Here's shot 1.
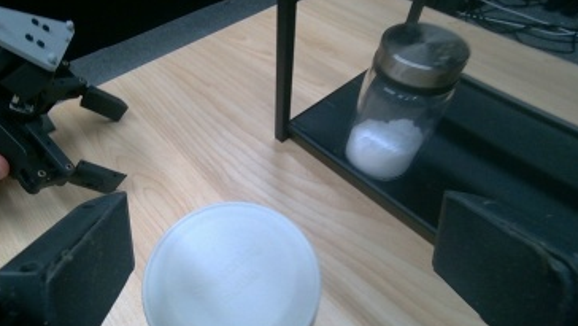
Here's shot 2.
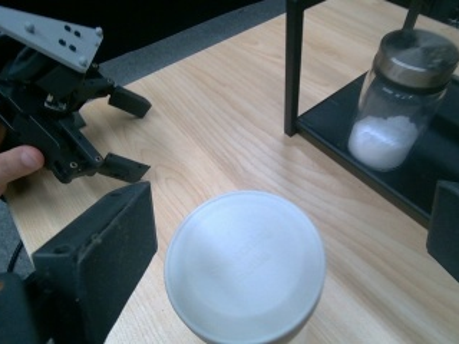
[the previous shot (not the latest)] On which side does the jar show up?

right

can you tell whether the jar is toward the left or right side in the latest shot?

right

